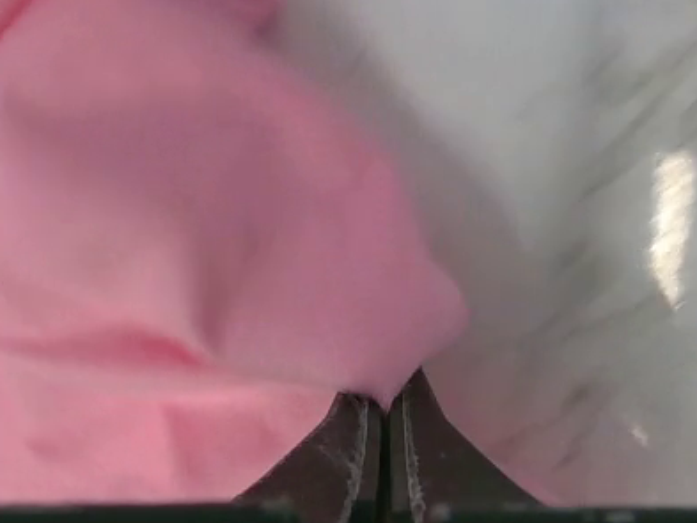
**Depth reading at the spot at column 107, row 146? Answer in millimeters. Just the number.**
149

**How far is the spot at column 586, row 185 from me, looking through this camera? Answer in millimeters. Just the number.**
143

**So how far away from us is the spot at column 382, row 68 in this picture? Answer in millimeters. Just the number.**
149

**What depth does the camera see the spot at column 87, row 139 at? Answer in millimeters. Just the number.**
149

